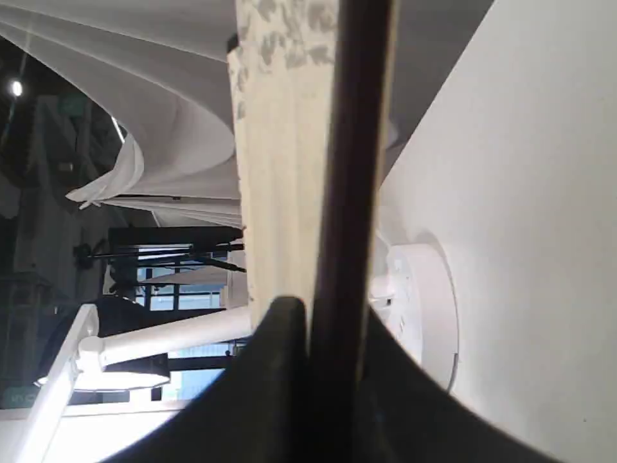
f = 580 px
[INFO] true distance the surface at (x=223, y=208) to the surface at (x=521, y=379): 7.7 feet
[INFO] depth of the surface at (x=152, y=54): 5.5 feet
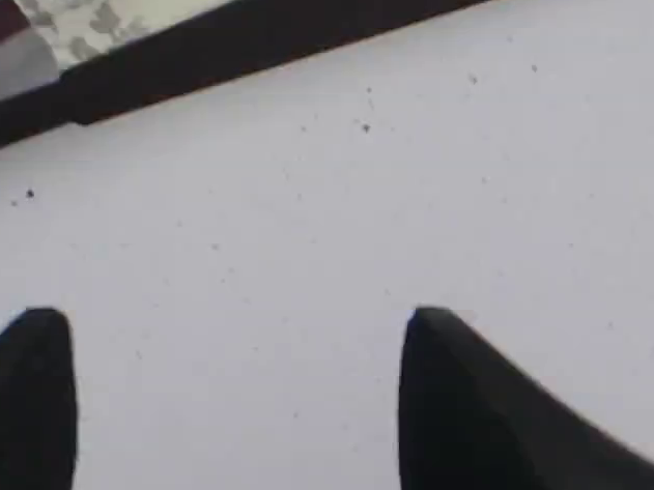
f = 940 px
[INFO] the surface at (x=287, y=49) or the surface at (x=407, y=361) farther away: the surface at (x=287, y=49)
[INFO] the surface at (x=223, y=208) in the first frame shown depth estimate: 8.7 feet
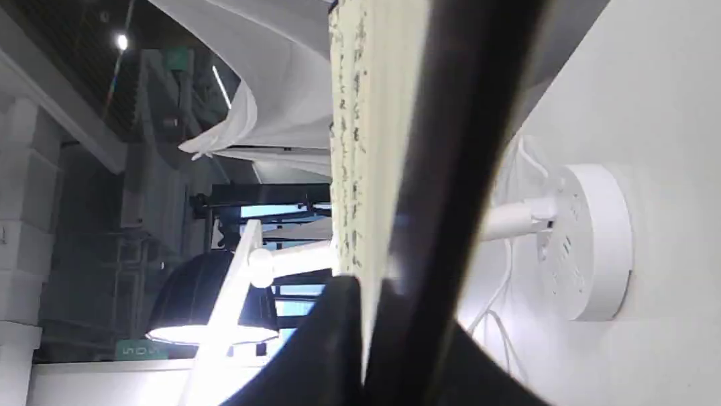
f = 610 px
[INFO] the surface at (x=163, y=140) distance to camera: 17.5 feet
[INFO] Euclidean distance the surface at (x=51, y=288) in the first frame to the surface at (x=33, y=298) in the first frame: 0.8 feet
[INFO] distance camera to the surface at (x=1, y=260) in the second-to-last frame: 0.7 feet
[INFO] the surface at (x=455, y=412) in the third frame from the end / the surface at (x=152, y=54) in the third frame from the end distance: 5.8 feet
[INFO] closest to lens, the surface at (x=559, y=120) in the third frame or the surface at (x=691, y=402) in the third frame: the surface at (x=691, y=402) in the third frame
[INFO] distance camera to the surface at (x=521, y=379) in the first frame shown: 1.3 feet
